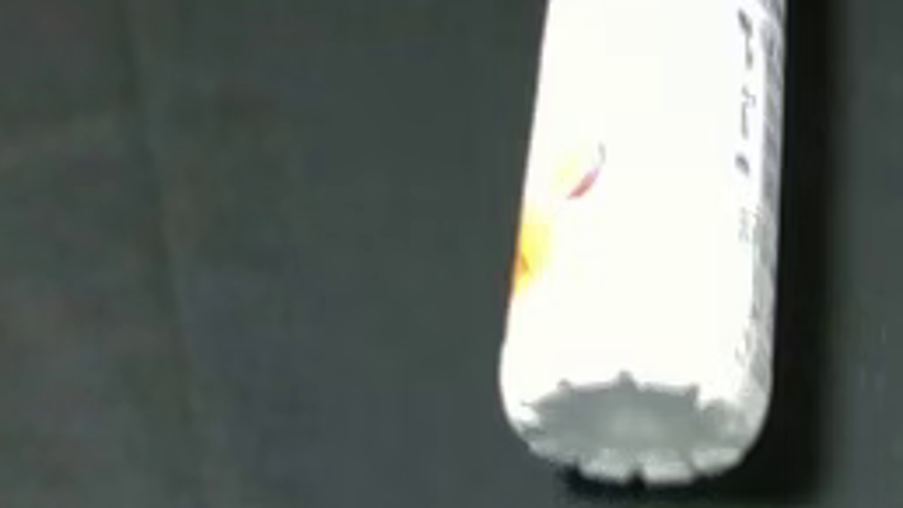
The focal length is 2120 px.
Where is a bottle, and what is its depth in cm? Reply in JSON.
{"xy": [638, 341], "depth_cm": 38.2}
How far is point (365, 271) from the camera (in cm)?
44.2
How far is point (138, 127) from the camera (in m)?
0.457
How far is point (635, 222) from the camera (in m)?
0.393
